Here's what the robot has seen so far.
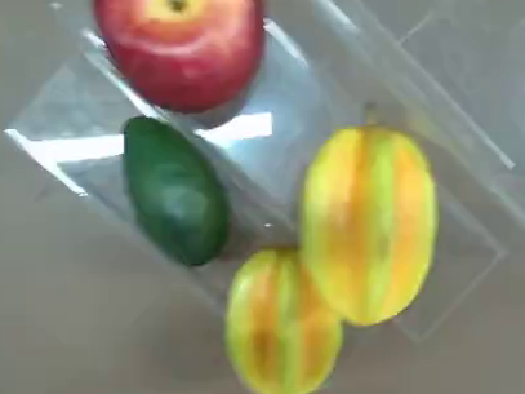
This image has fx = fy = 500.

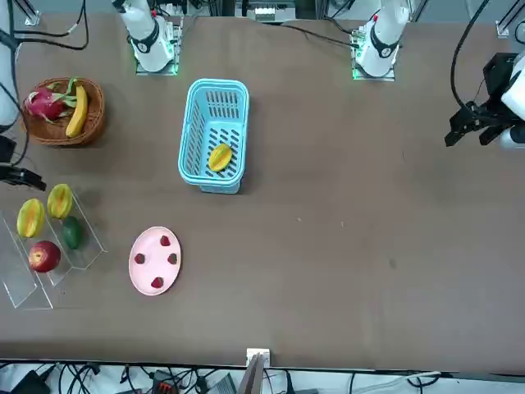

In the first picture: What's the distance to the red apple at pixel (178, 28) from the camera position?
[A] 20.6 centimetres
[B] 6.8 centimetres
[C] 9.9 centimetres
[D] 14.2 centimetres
A
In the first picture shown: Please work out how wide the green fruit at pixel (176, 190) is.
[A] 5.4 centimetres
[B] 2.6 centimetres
A
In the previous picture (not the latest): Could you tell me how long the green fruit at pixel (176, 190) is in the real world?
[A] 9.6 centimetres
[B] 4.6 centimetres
A
